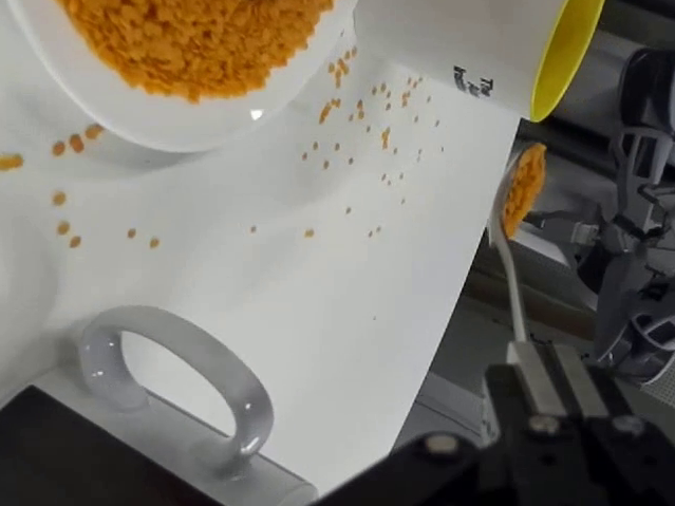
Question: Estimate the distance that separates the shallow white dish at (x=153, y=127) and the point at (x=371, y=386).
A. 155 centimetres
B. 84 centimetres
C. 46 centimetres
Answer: C

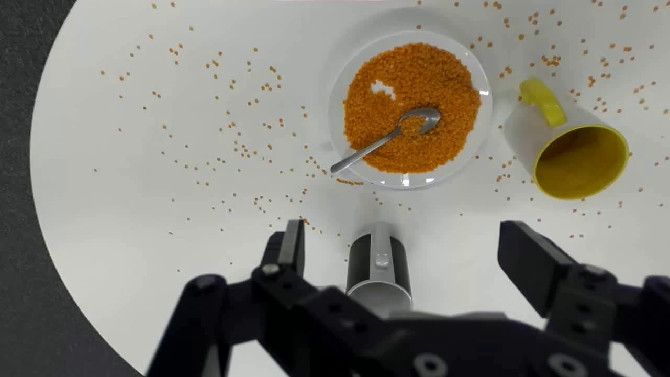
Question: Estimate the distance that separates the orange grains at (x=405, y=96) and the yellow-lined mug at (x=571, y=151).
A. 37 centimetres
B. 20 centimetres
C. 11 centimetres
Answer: B

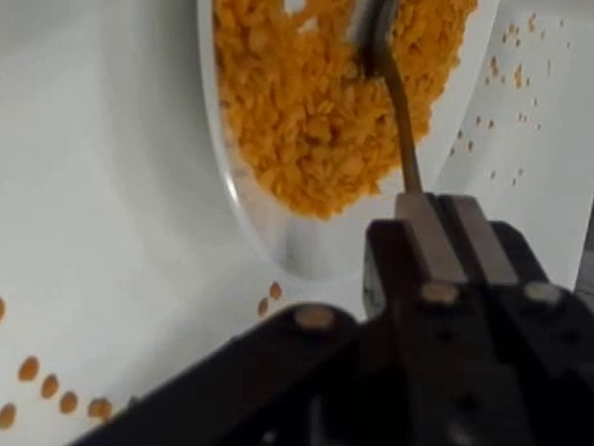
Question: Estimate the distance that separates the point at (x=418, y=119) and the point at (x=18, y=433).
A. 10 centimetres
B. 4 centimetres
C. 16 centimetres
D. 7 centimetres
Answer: C

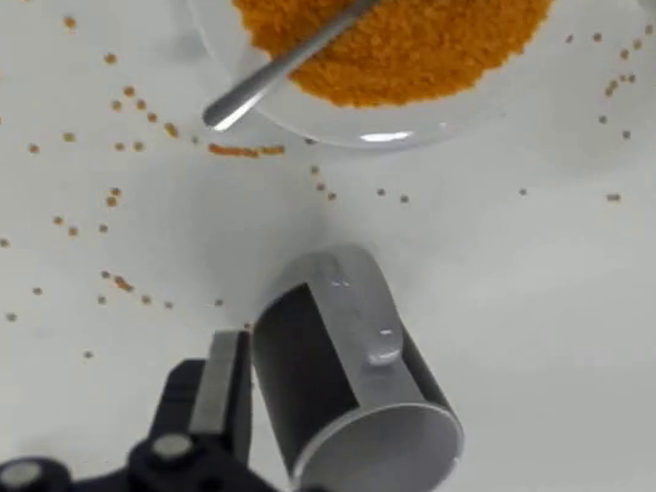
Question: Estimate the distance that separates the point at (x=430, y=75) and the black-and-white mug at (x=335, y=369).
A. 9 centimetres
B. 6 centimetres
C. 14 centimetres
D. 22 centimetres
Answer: C

